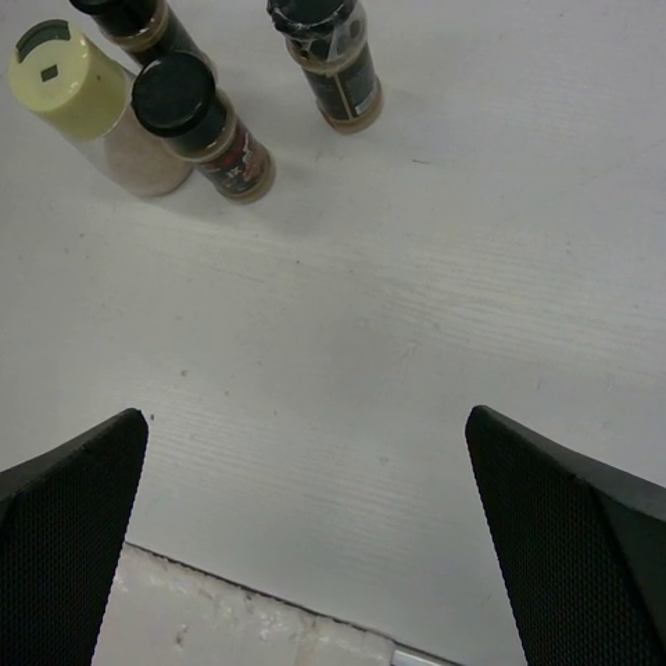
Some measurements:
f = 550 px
The separation between the fingertips and the cream-yellow bottle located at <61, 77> measures 21 cm.
To be in line with the black-capped jar located at <179, 103>, the fingertips should slide 6 cm left.
In camera coordinates, the black-capped jar located at <179, 103> has a depth of 24 cm.
